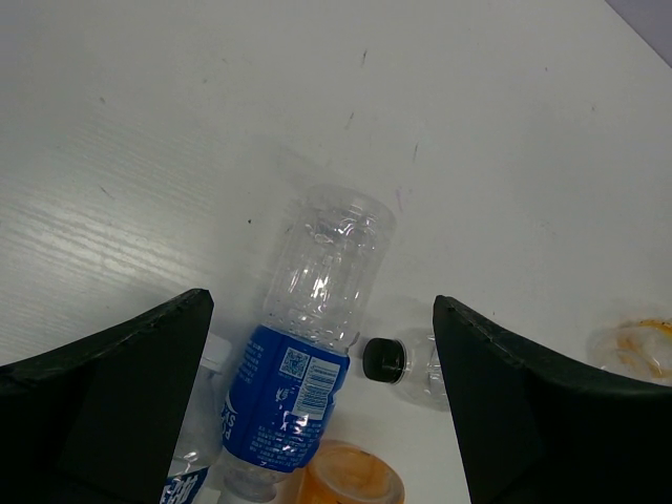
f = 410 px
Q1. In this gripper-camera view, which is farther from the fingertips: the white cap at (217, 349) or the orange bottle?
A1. The orange bottle.

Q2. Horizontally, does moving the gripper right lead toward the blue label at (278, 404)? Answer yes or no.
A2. No.

